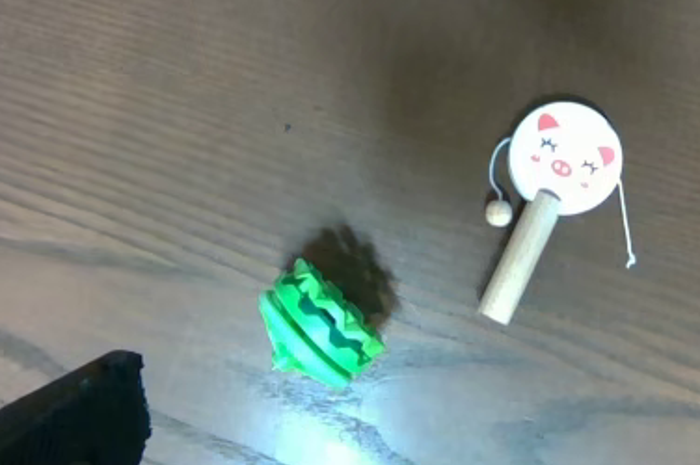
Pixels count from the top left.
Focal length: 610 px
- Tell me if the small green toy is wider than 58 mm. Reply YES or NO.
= NO.
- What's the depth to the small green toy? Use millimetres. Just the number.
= 226
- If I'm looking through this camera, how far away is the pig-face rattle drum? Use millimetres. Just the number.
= 268
